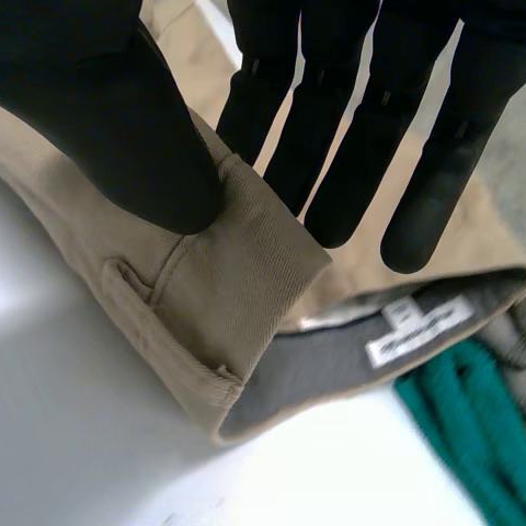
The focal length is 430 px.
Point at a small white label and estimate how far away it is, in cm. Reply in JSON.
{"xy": [414, 333], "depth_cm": 28.4}
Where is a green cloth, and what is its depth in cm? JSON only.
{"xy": [456, 395], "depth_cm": 28.0}
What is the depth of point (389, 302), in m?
0.299
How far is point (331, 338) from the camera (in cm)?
28.5
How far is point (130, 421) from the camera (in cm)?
16.9
